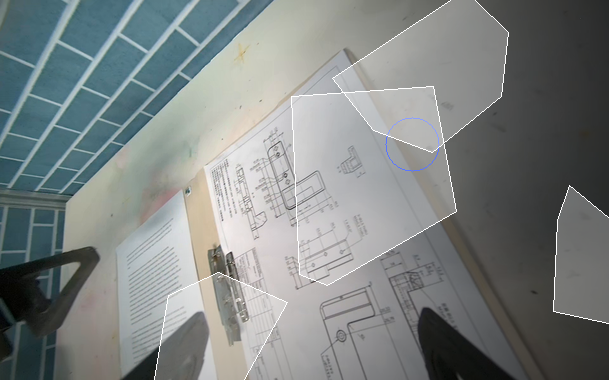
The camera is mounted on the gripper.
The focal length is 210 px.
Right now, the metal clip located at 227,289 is 18.2cm from the gripper tips.
